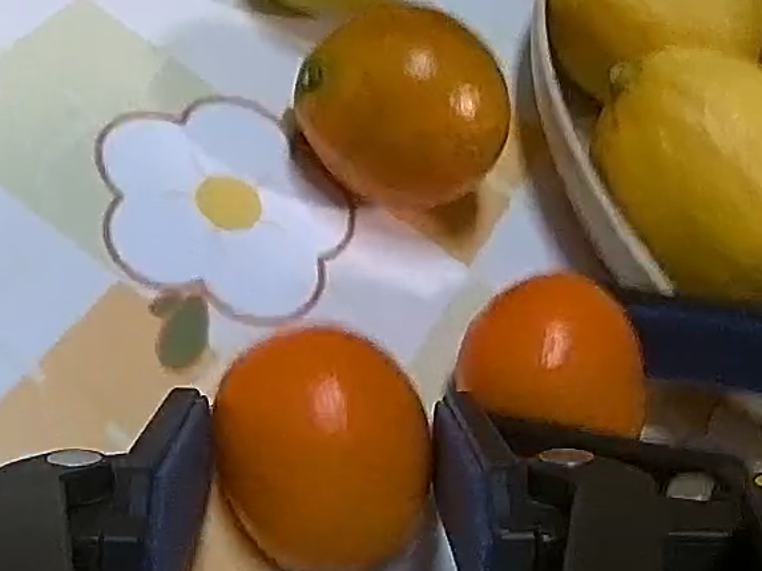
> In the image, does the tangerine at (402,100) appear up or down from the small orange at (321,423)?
up
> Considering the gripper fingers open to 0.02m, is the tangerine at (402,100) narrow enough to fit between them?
No
